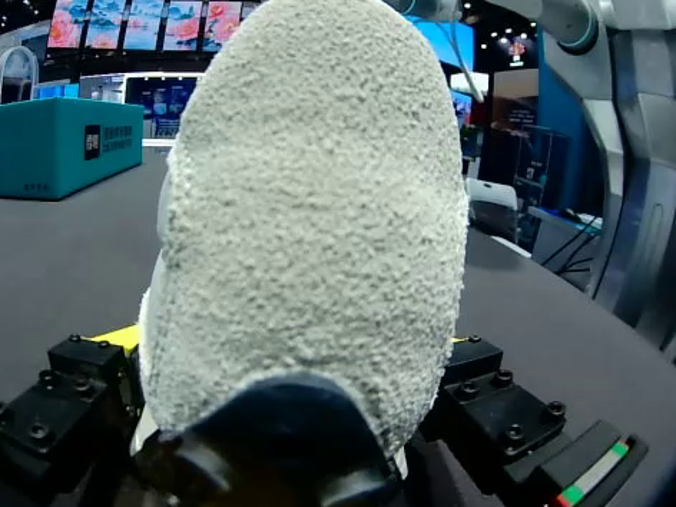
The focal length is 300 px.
**Which is nearer to the camera, would you say: pixel column 269, row 184 or pixel column 225, row 6?**
pixel column 269, row 184

**Is pixel column 414, row 206 more distant from the camera than 0.9 in? (yes/no)**
yes

**Report the depth value at pixel column 148, row 174. Roughly is fine.**
19 in

**Is pixel column 115, row 33 in excess of 58 in from the lens? (yes/no)**
yes

**What's the depth to pixel column 53, row 142? Roughly is fine.**
9 in

